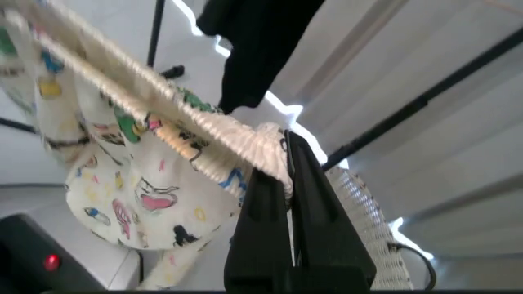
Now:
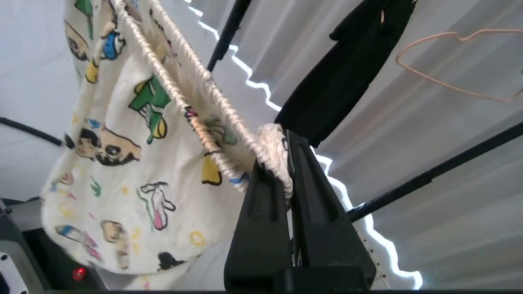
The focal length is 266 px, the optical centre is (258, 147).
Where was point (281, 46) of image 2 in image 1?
out of view
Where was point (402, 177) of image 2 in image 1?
[388, 104]
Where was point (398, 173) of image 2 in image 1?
[383, 100]
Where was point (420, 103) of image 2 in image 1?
[404, 17]
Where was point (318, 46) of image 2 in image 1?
out of view
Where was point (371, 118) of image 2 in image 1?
[351, 43]
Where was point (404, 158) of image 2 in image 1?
[389, 82]
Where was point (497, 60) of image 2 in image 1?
out of view
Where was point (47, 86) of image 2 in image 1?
out of view
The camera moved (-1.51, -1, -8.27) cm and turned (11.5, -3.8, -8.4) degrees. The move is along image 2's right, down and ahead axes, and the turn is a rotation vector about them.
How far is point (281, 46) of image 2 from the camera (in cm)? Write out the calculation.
In image 1: out of view, so can't triangulate
Depth by eye ≈ 121.7 cm
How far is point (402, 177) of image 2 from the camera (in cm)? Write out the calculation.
In image 1: (388, 104)
Lens distortion: small
Without the rotation = (388, 104) rotated by (-11.5, 3.8, 8.4) degrees = (411, 178)
Disparity in x = 411 − 402 = 9 px, too small to triangulate
Depth by eye ≈ 102.2 cm
